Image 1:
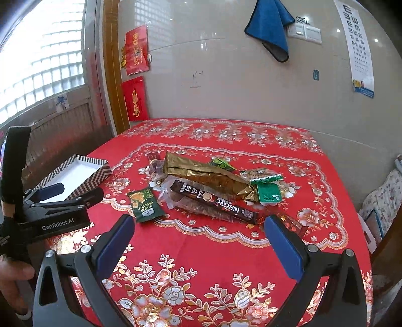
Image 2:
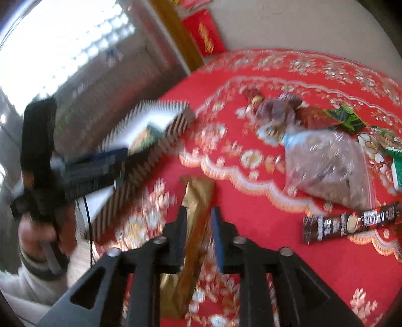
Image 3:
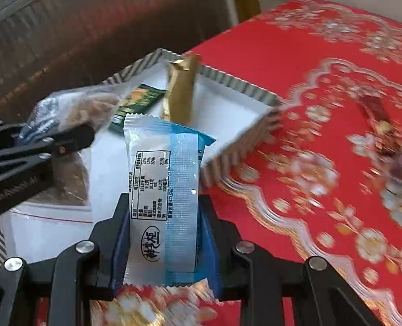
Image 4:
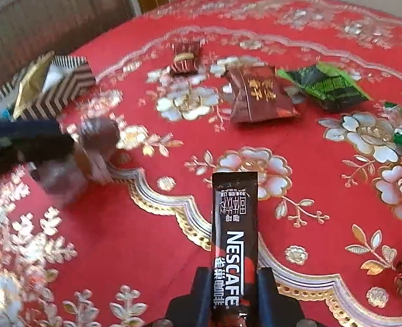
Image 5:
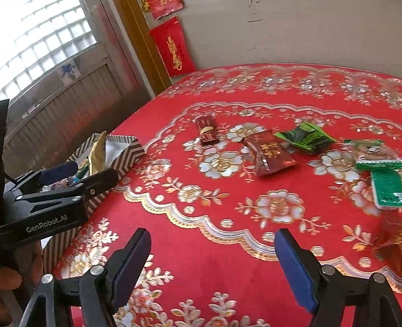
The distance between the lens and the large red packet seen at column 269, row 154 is 227 mm.
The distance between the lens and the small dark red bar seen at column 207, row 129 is 323 mm.
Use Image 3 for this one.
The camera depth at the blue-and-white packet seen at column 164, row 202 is 105 mm.
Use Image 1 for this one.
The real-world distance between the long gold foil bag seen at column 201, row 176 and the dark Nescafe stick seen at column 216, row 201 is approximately 47 mm.
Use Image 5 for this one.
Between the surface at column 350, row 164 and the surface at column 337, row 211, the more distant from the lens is the surface at column 350, row 164.
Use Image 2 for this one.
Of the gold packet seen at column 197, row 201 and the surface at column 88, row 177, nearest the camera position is the surface at column 88, row 177.
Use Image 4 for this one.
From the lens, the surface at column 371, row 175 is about 151 mm away.
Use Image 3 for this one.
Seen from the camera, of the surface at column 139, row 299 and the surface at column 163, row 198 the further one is the surface at column 139, row 299.
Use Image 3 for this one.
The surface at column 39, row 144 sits 131 mm from the camera.
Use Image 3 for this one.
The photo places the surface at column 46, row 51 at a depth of 409 mm.
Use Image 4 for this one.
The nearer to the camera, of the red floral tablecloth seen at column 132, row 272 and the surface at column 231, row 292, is the surface at column 231, row 292.
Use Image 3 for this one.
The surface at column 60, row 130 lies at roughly 157 mm from the camera.
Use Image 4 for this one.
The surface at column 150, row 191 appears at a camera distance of 180 mm.
